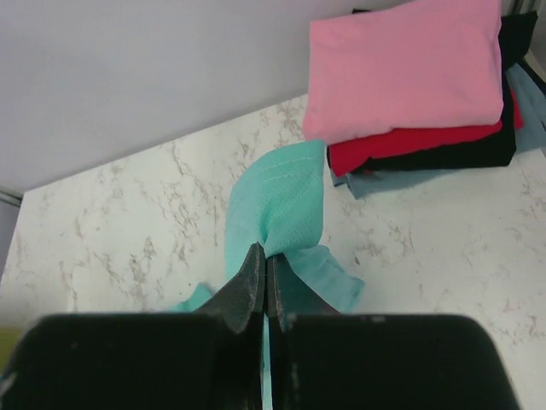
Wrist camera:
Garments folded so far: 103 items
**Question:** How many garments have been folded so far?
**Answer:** 103 items have been folded so far.

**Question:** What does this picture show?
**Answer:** A black gripper holds up a piece of teal fabric over a pale marbled surface, with a stack of folded pink, red, black and blue-grey cloth items nearby.

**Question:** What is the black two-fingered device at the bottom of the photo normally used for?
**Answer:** Gripping and picking things up

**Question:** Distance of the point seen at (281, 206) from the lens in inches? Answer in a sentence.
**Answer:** The point seen at (281, 206) is at a depth of 5.2 inches.

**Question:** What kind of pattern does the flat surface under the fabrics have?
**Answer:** It has a marble-like pattern of brownish speckles and veins on a pale background.

